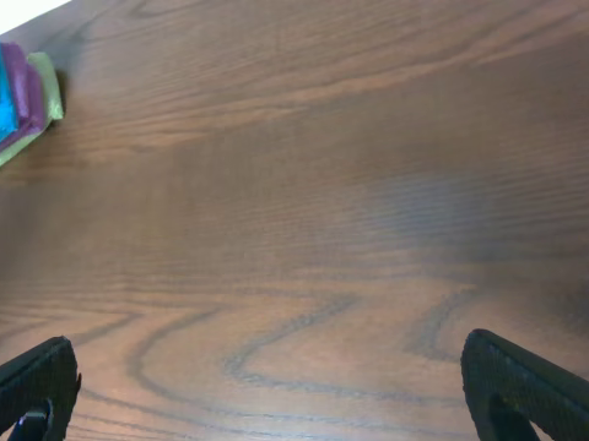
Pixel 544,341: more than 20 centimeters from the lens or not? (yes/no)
Yes.
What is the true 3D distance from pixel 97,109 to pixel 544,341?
50.8 centimeters.
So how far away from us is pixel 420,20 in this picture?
36.1 centimeters.
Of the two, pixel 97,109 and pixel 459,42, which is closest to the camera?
Pixel 459,42.
